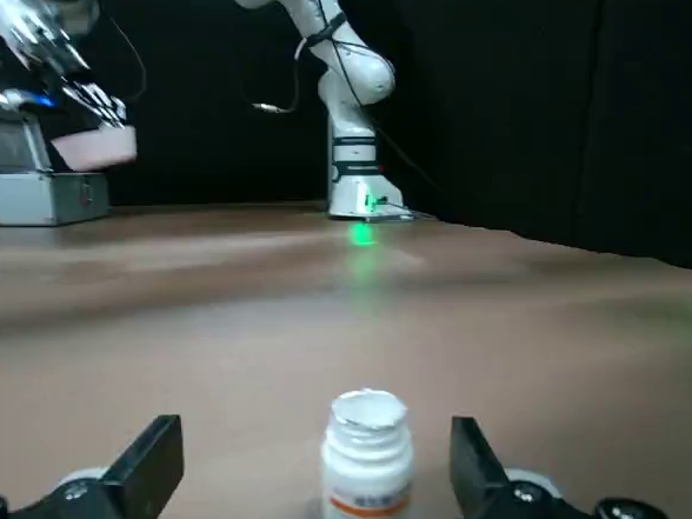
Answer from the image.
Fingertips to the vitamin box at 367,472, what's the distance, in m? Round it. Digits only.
0.02

